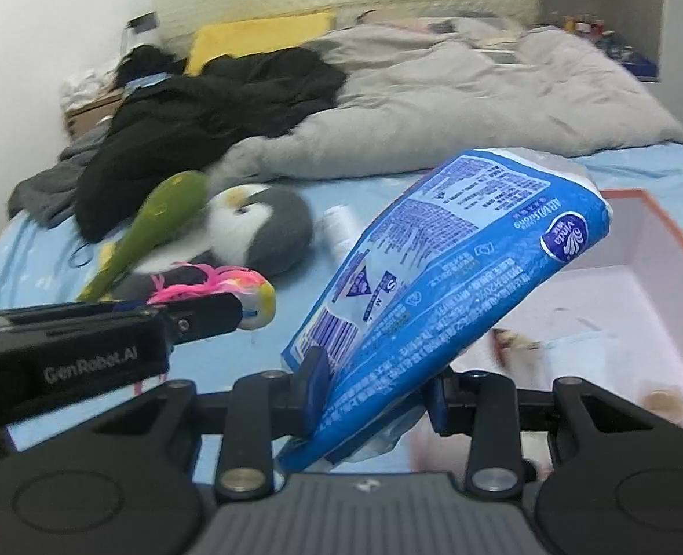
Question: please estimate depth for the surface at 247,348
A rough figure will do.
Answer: 0.5 meters

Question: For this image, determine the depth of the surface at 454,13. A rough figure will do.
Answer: 1.6 meters

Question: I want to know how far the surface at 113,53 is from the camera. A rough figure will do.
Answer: 1.7 meters

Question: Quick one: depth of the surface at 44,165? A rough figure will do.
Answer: 1.6 meters

